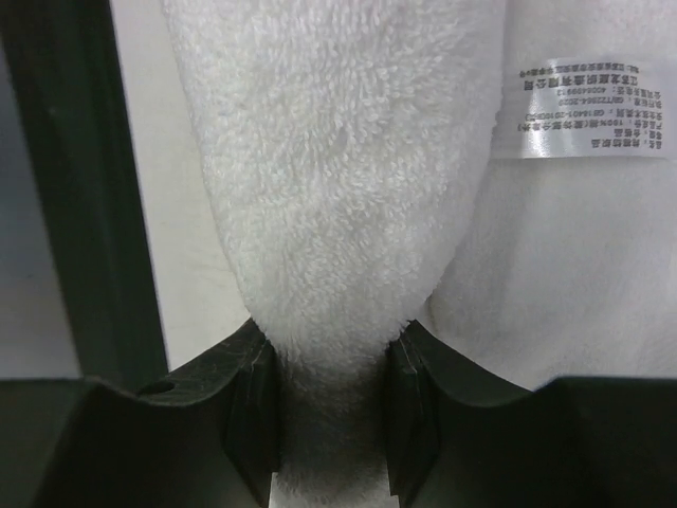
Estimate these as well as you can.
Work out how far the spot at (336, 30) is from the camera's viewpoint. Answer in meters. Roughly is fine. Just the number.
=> 0.08
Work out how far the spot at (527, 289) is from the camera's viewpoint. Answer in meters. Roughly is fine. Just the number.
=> 0.15
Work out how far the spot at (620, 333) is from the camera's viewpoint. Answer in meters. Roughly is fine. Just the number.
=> 0.14
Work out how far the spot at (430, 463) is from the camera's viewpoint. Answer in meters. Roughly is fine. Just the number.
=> 0.07
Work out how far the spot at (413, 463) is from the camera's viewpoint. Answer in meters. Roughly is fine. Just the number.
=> 0.08
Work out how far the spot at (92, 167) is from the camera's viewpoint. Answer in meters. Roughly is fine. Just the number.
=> 0.28
